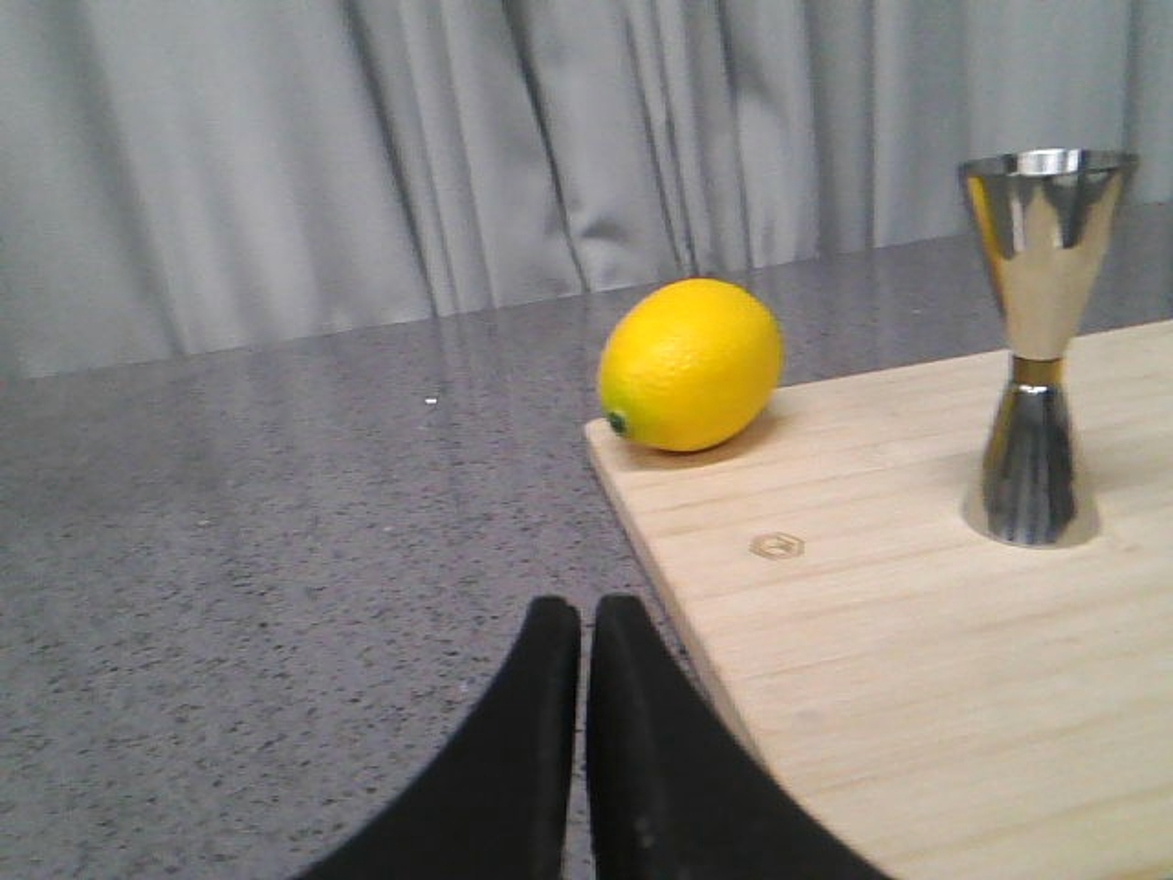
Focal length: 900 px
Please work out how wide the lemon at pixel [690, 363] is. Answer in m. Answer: 0.076 m
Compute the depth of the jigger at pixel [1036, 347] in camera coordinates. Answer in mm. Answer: 273 mm
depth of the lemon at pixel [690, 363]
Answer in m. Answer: 0.341 m
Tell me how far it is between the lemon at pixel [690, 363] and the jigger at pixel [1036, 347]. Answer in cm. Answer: 11.8 cm
